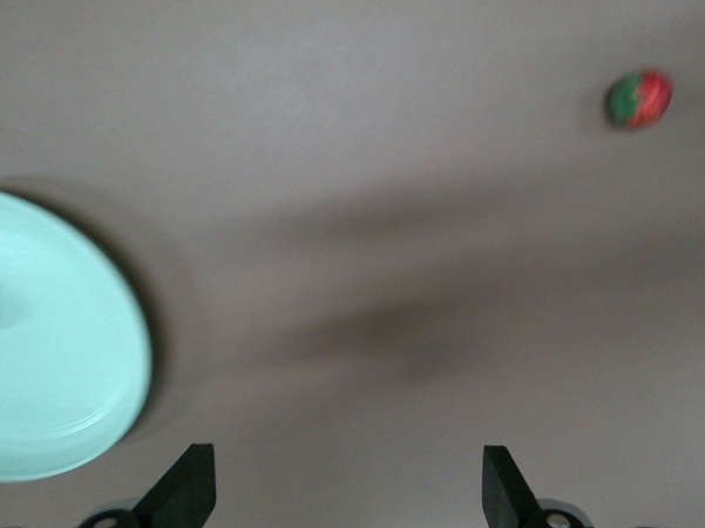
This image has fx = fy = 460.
the pale mint-green plate at (74, 331) L-R distance from jaws (inches; use signs: + is right): -7.6
the pale mint-green plate at (74, 331) ahead of fingertips along the tool axis (inches): 5.4
Tool tip up/down in camera frame to the pale mint-green plate at (74, 331): up
